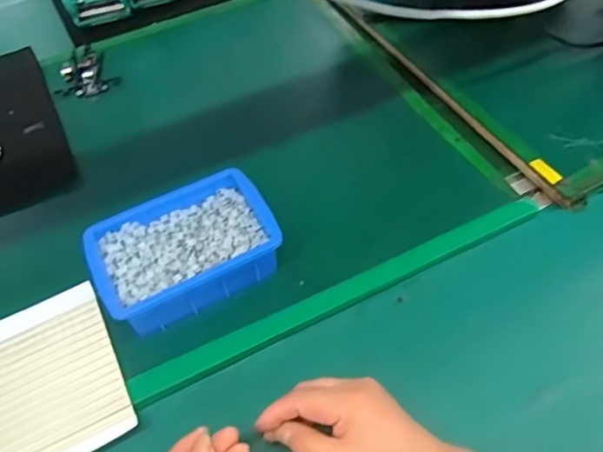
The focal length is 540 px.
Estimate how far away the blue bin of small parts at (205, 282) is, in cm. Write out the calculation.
Edges: (96, 292), (271, 211)
Physical size ≈ 16.9 cm
Size in pixels = √((271 − 96)² + (292 − 211)²) = 193 px
Distance from the camera = focal length × physical size / size in pixels = 540 × 16.9 / 193 = 47.3 cm
